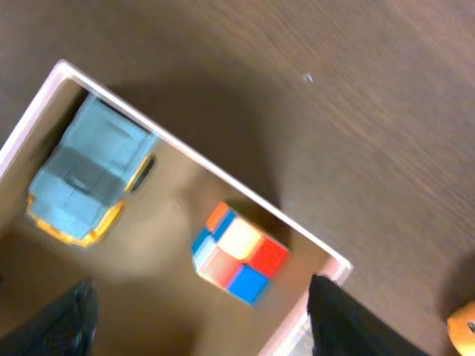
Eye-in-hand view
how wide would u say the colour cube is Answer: 2.6 inches
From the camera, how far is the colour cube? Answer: 8.9 inches
